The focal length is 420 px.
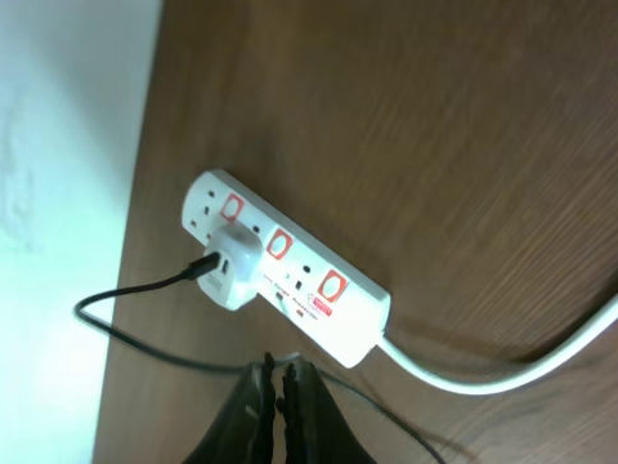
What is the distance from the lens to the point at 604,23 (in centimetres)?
21.7

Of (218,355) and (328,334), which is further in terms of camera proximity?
(218,355)

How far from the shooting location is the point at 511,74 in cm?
24.3

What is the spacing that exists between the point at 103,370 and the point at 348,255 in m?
0.52

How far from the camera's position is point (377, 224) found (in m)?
0.31

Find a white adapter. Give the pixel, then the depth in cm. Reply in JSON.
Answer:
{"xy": [231, 266], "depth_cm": 32.5}

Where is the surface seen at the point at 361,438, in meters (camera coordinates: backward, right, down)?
(-0.381, 0.046, 0.186)

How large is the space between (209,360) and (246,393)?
0.43 m

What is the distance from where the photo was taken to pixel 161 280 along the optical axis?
0.48 m

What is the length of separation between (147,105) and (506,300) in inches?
14.34

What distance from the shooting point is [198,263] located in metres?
0.32

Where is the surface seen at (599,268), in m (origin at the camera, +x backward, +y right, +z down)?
(-0.247, 0.161, 0.021)

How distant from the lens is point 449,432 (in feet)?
1.08

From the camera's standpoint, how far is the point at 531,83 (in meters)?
0.24

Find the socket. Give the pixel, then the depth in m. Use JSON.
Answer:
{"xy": [301, 276], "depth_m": 0.330}

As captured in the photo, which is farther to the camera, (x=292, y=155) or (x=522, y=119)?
(x=292, y=155)

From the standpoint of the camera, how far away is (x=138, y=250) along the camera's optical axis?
49.5 cm

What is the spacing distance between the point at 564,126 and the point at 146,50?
0.34 metres

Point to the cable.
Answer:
(131, 290)

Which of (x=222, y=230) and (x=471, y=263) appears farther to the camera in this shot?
(x=222, y=230)
